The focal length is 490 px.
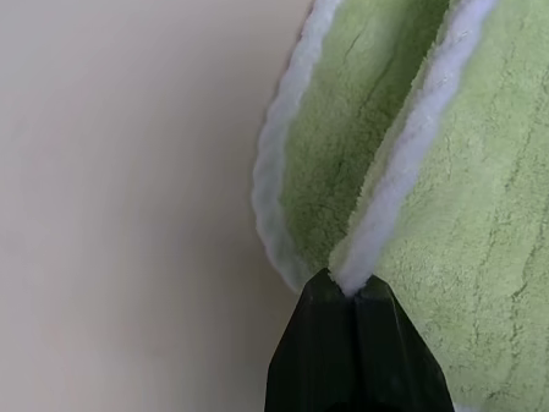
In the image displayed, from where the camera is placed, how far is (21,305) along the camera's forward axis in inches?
8.33

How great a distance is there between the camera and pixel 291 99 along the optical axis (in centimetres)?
18.0

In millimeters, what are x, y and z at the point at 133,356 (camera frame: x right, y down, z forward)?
(-58, 63, 200)

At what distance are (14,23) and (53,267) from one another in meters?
0.105

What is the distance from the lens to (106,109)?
7.98 inches

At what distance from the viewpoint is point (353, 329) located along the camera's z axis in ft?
0.297

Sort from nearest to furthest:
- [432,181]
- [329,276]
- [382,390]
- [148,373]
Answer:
[382,390]
[329,276]
[432,181]
[148,373]

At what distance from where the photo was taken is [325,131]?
174 millimetres

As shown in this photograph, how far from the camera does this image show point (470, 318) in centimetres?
14.8

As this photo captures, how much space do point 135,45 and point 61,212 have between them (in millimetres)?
76

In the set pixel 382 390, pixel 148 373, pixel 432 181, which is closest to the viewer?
pixel 382 390

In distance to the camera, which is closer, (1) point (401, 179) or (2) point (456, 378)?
(1) point (401, 179)

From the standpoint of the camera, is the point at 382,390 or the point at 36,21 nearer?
the point at 382,390

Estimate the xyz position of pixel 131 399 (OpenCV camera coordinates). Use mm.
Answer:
(-60, 81, 200)

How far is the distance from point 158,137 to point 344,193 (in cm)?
8.0

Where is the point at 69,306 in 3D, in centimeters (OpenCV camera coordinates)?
(-8.7, 4.3, 20.6)

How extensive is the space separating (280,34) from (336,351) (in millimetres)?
137

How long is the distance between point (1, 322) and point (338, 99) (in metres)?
0.173

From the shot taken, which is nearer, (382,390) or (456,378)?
(382,390)

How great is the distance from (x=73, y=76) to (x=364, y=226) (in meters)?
0.155

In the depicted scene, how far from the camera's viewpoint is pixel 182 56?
19.5cm

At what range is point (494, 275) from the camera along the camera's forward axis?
147 mm

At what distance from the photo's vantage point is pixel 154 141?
198mm
